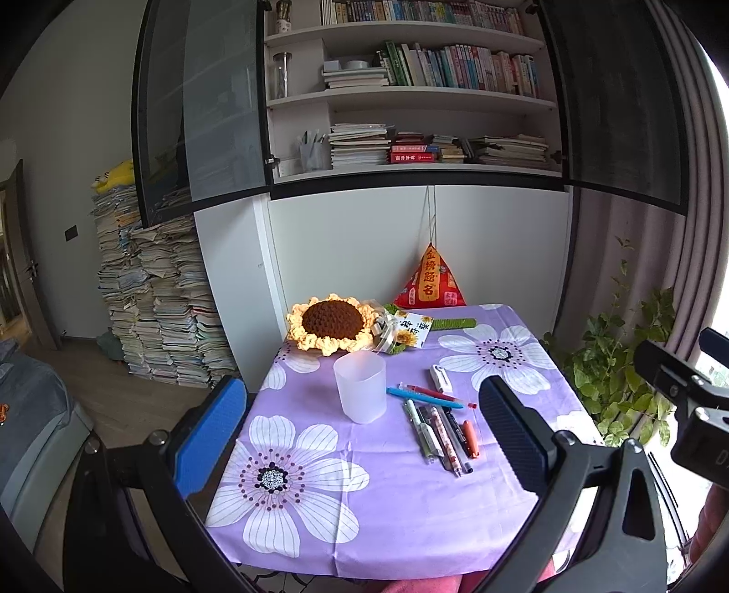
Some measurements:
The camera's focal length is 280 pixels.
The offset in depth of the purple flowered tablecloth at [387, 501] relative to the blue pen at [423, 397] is -14.9 centimeters.
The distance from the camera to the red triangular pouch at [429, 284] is 78.1 centimeters.
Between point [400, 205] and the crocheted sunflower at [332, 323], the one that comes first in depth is the crocheted sunflower at [332, 323].
